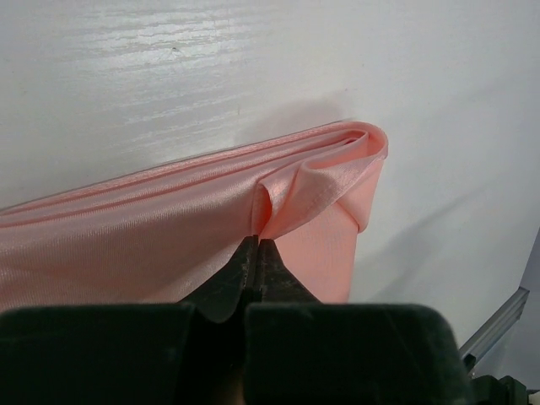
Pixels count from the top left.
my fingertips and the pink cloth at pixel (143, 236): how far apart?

Roughly 53 mm.

